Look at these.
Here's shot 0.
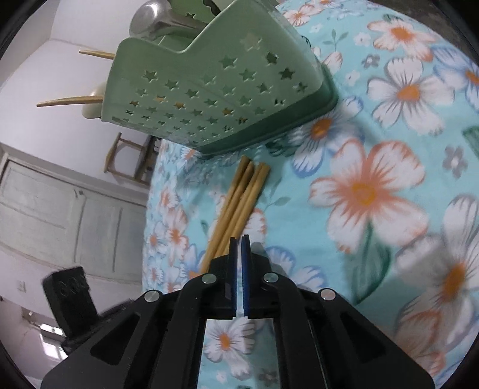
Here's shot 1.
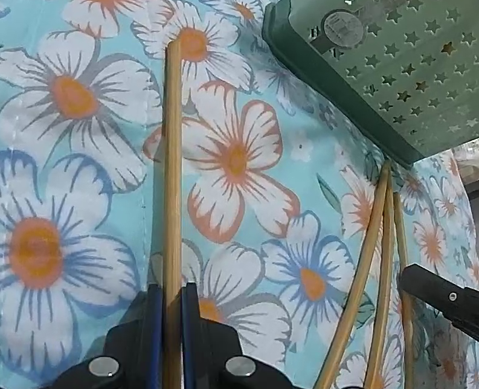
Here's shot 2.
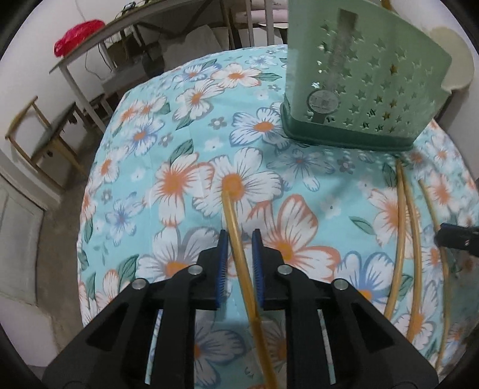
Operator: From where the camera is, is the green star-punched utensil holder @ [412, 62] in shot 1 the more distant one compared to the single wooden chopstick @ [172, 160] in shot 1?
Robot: yes
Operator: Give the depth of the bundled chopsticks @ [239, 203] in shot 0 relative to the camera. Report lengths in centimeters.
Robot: 15cm
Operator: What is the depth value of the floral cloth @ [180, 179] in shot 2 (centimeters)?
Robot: 15cm
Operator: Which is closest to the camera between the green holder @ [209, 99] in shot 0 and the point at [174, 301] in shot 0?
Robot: the point at [174, 301] in shot 0
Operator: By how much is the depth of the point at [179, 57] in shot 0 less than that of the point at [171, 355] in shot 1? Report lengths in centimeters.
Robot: 3cm
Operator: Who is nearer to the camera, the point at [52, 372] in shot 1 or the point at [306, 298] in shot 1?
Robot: the point at [52, 372] in shot 1
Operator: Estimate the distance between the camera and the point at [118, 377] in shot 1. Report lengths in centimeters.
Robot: 7cm
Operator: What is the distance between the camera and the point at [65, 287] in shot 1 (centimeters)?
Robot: 10cm
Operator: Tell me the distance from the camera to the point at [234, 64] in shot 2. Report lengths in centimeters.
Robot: 23cm
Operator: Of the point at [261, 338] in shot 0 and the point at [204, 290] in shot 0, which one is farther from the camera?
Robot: the point at [261, 338] in shot 0
